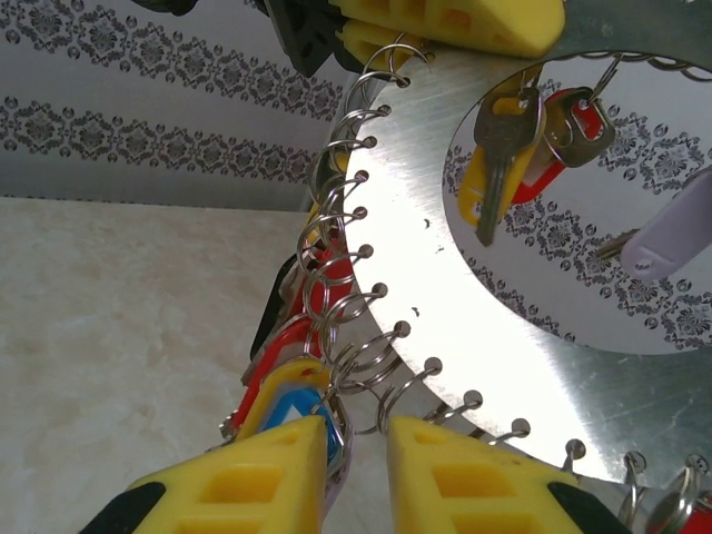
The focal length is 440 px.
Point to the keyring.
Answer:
[445, 256]

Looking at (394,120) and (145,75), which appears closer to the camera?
(394,120)

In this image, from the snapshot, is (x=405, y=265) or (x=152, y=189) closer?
(x=405, y=265)

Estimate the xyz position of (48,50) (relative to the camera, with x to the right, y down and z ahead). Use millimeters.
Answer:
(-374, -269, 526)

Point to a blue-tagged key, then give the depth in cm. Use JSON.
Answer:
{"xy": [292, 409], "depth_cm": 11.8}

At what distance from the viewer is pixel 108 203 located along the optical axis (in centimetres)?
61.0

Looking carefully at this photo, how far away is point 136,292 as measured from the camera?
1.581 ft

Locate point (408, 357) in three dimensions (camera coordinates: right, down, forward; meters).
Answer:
(0.013, 0.021, 0.109)

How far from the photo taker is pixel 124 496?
6.1cm

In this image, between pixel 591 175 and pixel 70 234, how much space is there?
650mm

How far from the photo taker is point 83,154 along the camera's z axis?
0.61 m

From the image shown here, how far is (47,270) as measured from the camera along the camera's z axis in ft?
1.49

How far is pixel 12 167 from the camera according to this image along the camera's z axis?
57.3 centimetres

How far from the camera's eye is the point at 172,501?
60 mm

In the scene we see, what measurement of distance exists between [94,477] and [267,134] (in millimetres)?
611

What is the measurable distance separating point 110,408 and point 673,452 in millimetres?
380

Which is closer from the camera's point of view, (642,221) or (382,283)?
(382,283)

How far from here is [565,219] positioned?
58.2 cm

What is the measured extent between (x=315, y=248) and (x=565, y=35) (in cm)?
9.8
